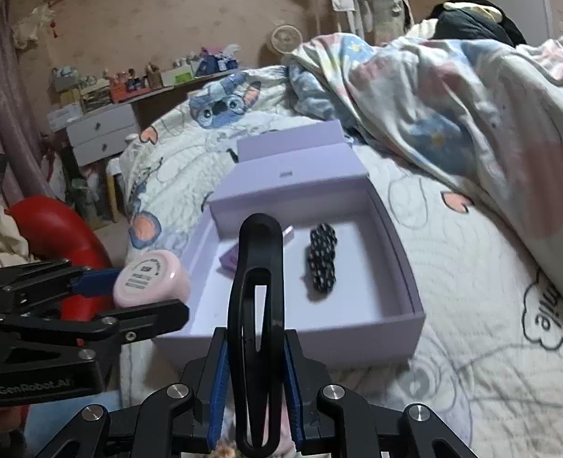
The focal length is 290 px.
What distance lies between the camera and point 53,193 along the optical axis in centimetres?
116.9

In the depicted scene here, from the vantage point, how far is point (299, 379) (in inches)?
3.18

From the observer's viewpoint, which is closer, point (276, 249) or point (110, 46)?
point (276, 249)

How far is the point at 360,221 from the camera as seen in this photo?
1.195 feet

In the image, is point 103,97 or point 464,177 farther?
point 103,97

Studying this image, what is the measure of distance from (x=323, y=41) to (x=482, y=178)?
27.86 inches

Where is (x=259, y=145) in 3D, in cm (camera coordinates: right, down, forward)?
(-4.3, -17.5, 57.5)

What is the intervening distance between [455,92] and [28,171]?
1.630 metres

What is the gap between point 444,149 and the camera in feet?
1.339

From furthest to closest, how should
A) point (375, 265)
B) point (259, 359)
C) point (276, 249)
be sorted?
1. point (375, 265)
2. point (276, 249)
3. point (259, 359)

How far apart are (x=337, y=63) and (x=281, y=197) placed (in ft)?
1.898

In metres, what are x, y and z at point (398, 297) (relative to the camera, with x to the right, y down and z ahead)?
(0.111, 0.061, 0.246)

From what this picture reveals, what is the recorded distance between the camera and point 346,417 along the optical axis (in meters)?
0.062

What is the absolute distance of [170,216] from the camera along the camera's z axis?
0.451 meters

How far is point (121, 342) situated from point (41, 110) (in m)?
2.015

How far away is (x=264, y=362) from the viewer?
101mm

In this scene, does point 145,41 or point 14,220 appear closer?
point 14,220

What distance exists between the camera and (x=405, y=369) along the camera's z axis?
8.02 inches

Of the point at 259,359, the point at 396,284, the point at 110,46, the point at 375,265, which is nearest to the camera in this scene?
the point at 259,359

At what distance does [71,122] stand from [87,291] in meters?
1.535

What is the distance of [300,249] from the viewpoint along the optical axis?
344 millimetres

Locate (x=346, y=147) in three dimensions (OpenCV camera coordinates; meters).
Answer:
(0.118, -0.149, 0.494)

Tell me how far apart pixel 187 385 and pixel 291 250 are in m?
0.278
